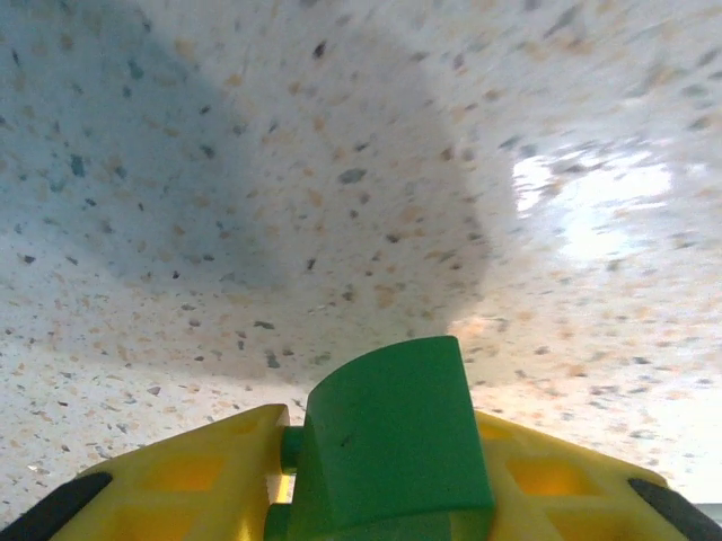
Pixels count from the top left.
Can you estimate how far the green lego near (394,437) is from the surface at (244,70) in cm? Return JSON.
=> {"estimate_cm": 6.1}
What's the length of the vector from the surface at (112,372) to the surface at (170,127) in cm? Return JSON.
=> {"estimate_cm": 6.3}
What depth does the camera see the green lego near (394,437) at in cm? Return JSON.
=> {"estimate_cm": 6.8}
